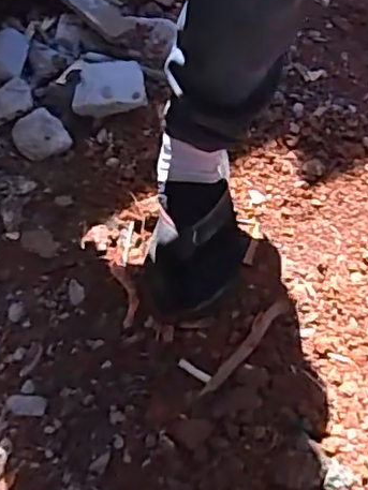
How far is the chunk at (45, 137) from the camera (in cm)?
89.3
